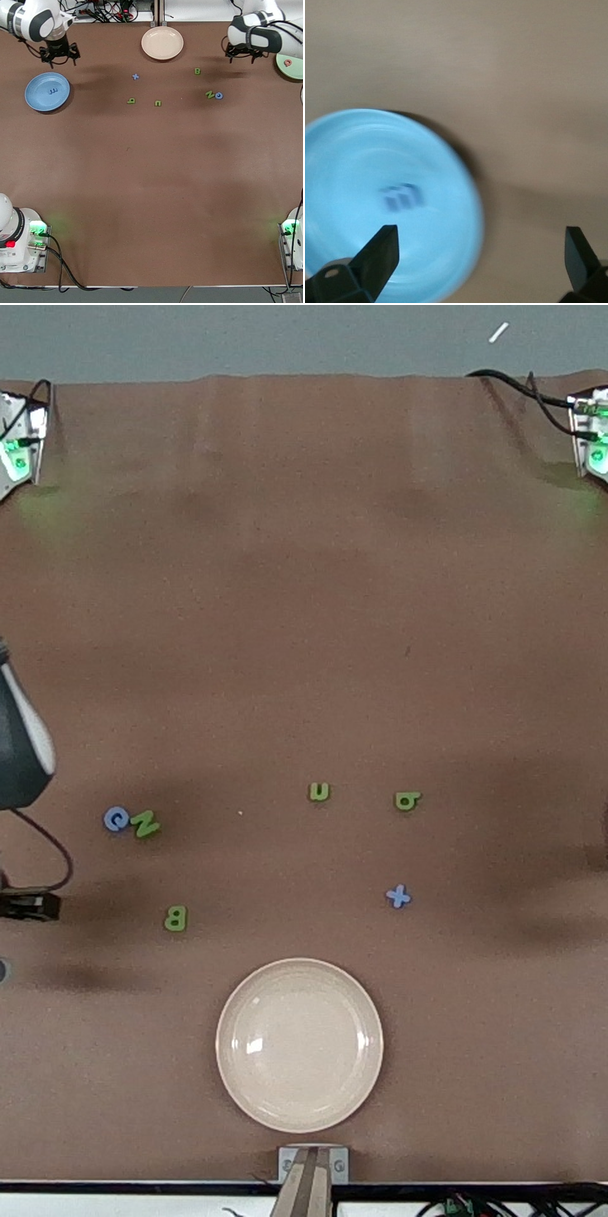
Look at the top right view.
How long is the dark blue letter seen at 403,196, measured along its longest visible side?
(A) 16.4 cm
(B) 3.8 cm
(C) 33.9 cm
(D) 7.9 cm
(B)

How far should the jaws open to grab the dark blue letter seen at 403,196?
(A) 1.3 cm
(B) 2.4 cm
(B)

Depth reading at the dark blue letter seen at 403,196?
(A) 49.9 cm
(B) 14.7 cm
(C) 92.0 cm
(D) 27.1 cm
(D)

